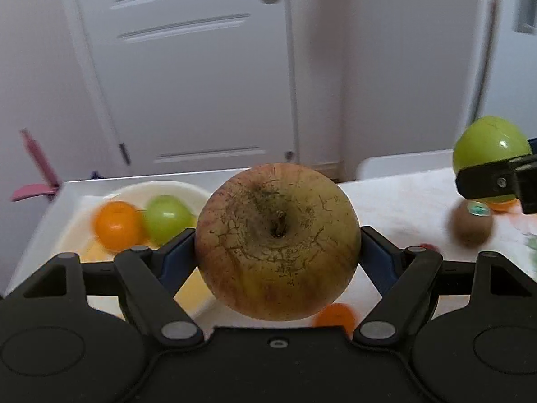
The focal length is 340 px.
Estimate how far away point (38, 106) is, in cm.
86.9
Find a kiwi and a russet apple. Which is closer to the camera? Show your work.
Kiwi: at (472, 218), depth: about 29.6 cm
Russet apple: at (279, 234), depth: about 12.6 cm
Compare the depths: 12.6 < 29.6
Closer to the camera: russet apple
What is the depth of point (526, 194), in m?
0.109
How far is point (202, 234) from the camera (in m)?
0.127
